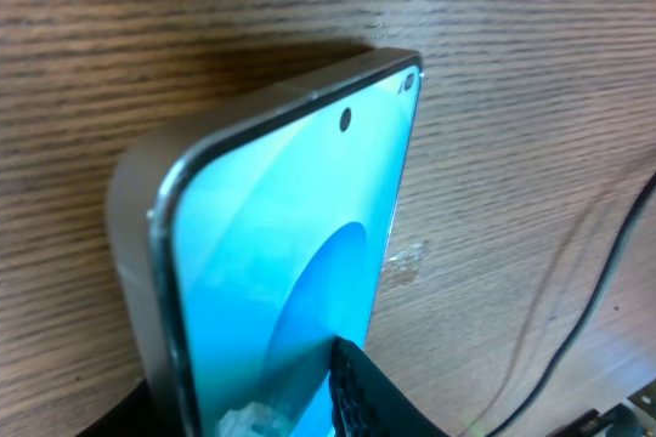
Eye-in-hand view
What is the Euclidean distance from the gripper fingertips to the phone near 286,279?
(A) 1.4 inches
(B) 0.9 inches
A
